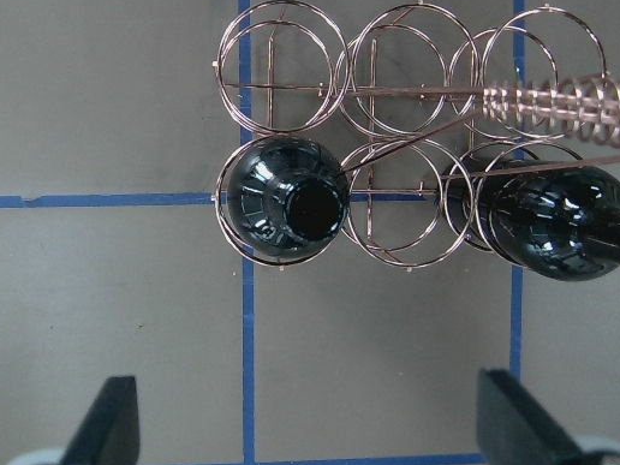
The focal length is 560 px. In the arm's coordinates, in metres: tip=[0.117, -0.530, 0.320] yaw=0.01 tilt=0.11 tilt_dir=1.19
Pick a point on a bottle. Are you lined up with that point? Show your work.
Bottle: at (567, 224)
Where the gripper would land: (263, 249)
Offset right in the image ≈ 0.162 m
Offset up in the image ≈ 0.031 m
Image right, in the arm's axes = (cos(yaw), sin(yaw)) = (cos(0.01), sin(0.01)) = (1.000, 0.010)
Image up, in the arm's axes = (-sin(yaw), cos(yaw)) = (-0.010, 1.000)
Move = offset right × image right + offset up × image up = 0.162 × (1.000, 0.010) + 0.031 × (-0.010, 1.000) = (0.162, 0.033) m
New position = tip + move = (0.117, -0.530) + (0.162, 0.033) = (0.279, -0.497) m
Distance to move = √(0.162² + 0.033²) = 0.165 m
Lined up (within 0.02 m)? 0.165 ≥ 0.02, so no
